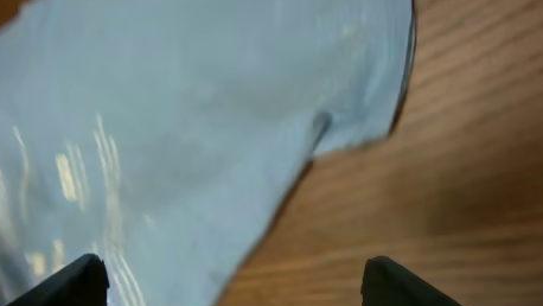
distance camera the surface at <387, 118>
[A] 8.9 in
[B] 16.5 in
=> [A] 8.9 in
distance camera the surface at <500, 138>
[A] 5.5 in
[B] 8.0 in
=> [B] 8.0 in
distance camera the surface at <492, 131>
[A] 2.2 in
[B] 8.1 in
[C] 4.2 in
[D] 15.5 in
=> [B] 8.1 in
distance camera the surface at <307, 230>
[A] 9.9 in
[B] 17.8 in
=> [A] 9.9 in
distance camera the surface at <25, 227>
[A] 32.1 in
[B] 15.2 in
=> [B] 15.2 in
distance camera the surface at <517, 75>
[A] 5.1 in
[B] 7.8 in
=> [B] 7.8 in
